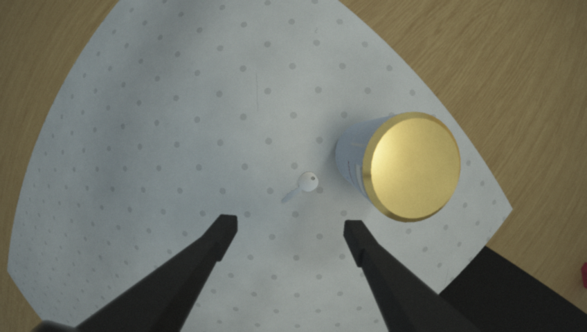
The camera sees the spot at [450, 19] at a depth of 83 cm.
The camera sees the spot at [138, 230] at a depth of 27 cm.
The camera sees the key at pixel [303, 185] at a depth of 26 cm.
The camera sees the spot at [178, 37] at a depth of 25 cm.
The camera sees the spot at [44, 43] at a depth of 87 cm.
